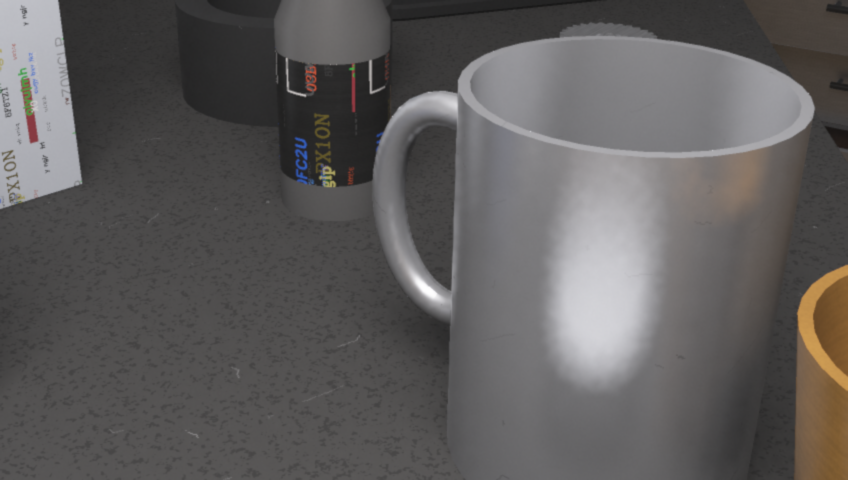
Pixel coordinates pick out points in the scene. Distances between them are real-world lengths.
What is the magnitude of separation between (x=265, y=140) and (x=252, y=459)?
0.767ft

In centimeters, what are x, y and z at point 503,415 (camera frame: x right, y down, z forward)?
(2.0, 4.5, 29.3)

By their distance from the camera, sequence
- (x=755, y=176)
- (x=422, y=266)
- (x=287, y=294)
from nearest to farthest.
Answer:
(x=755, y=176) → (x=422, y=266) → (x=287, y=294)

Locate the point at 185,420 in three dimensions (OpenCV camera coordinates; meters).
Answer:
(-0.070, 0.053, 0.339)

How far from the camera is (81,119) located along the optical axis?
54.9cm

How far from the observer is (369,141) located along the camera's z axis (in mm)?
447

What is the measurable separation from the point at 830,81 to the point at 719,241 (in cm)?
173.2

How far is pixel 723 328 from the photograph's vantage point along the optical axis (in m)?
0.27

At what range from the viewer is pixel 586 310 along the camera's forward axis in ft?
0.88

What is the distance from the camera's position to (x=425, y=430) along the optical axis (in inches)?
13.24

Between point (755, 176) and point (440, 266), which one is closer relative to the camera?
point (755, 176)

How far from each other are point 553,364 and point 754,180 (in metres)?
0.06

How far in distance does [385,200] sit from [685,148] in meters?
0.09

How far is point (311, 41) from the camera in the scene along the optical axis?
0.42 meters

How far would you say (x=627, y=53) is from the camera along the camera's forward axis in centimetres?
32.3

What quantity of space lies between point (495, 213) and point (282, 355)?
4.88 inches

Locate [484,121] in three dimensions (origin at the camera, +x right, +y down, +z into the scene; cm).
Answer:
(1.4, -2.7, 26.7)

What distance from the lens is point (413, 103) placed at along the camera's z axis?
32.4 centimetres

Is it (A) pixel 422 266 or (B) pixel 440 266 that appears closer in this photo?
(A) pixel 422 266

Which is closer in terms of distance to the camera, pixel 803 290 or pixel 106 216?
pixel 803 290

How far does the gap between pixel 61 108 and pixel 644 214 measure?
0.950ft

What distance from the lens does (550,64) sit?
321 mm

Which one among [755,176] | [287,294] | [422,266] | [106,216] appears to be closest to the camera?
[755,176]
